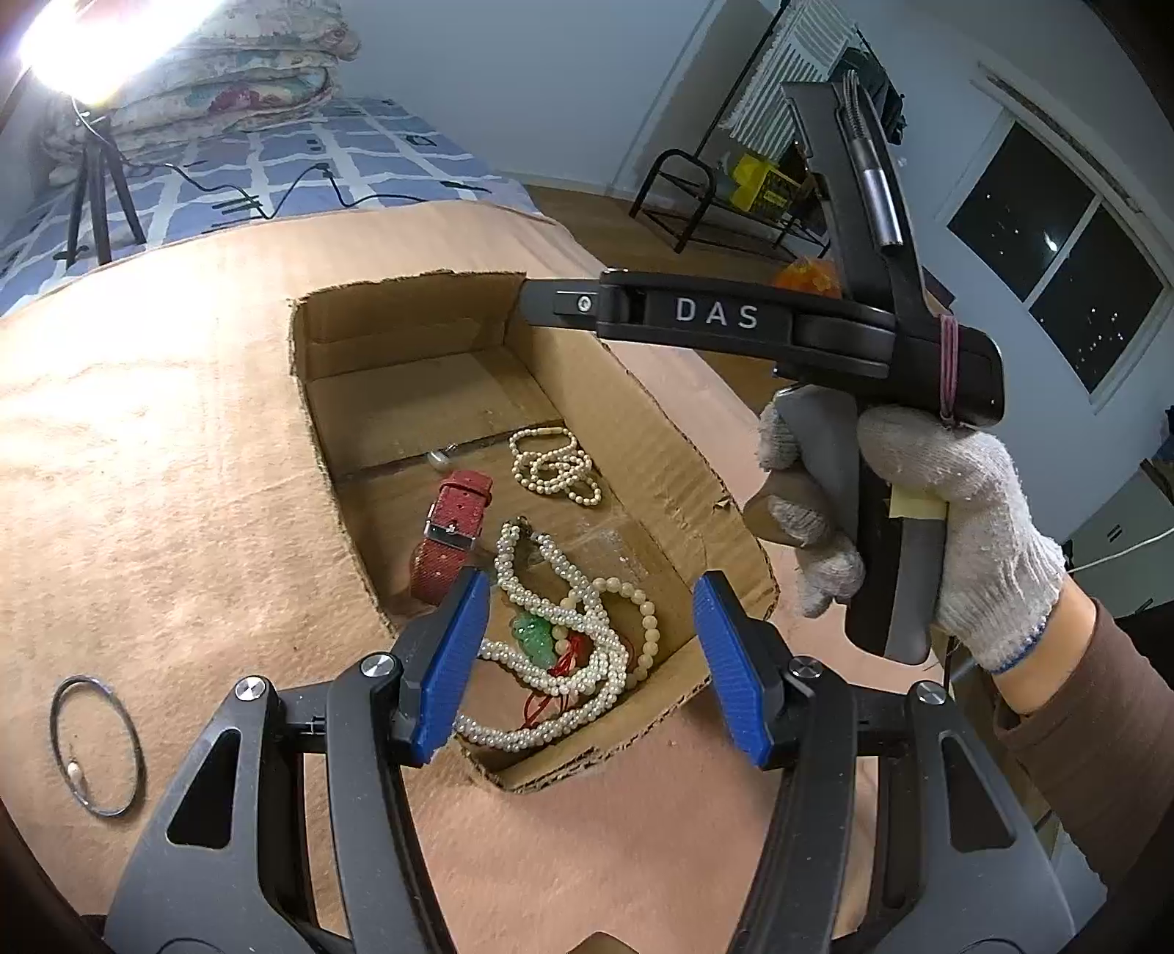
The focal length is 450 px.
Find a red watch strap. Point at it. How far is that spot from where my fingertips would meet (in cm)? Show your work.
Where the fingertips would meet: at (586, 582), depth: about 13.1 cm
Red watch strap: at (452, 529), depth: about 16.3 cm
Ahead = object depth - fingertip depth = 16.3 - 13.1 = 3.2 cm
Right of the fingertips: about -5.0 cm
Down from the fingertips: about -1.0 cm
Distance = sqrt(ahead^2 + right^2 + down^2) = sqrt(3.2^2 + (-5.0)^2 + (-1.0)^2) = 6.0 cm
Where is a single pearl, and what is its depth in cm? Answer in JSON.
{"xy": [441, 459], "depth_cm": 24.6}
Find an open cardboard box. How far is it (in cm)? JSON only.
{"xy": [646, 441], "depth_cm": 26.1}
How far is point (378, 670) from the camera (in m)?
0.071
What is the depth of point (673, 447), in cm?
24.9
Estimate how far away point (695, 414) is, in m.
0.379
